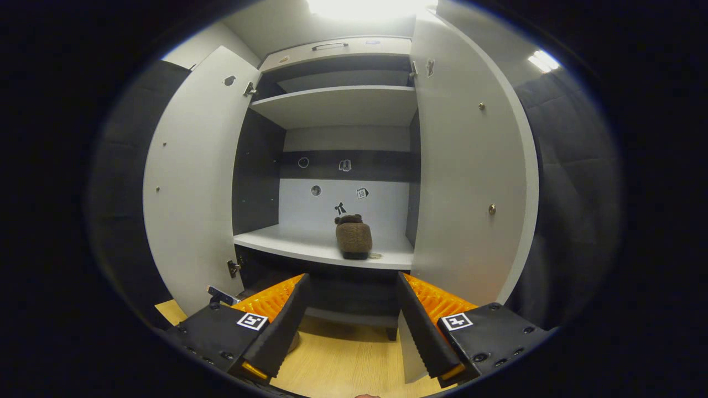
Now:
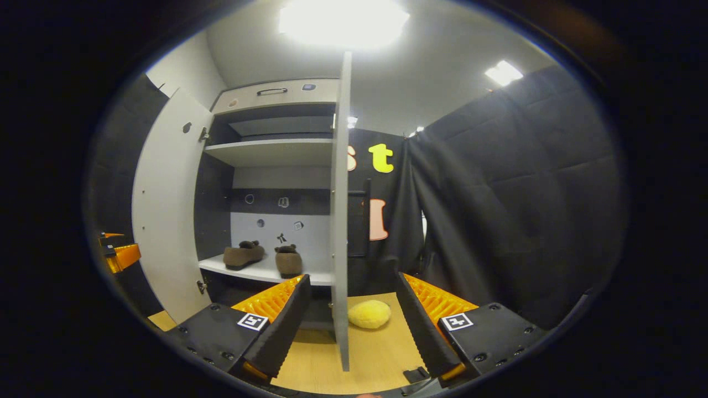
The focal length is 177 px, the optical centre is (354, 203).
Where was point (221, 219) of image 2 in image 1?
[268, 185]
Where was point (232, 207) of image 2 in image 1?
[282, 172]
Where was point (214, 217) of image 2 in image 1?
[260, 183]
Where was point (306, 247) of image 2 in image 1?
[372, 220]
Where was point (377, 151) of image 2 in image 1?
hidden
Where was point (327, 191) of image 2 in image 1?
[400, 153]
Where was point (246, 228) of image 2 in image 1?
[298, 196]
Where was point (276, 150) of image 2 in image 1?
[342, 101]
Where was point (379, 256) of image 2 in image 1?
hidden
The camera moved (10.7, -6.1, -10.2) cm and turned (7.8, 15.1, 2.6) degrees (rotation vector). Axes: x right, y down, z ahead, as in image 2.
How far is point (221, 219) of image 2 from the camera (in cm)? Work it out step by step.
Match in image 1: (268, 185)
Lens distortion: too large to triangulate
Depth by eye ≈ 62.3 cm
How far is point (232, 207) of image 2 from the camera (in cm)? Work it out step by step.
Match in image 1: (282, 172)
Lens distortion: too large to triangulate
Depth by eye ≈ 71.2 cm
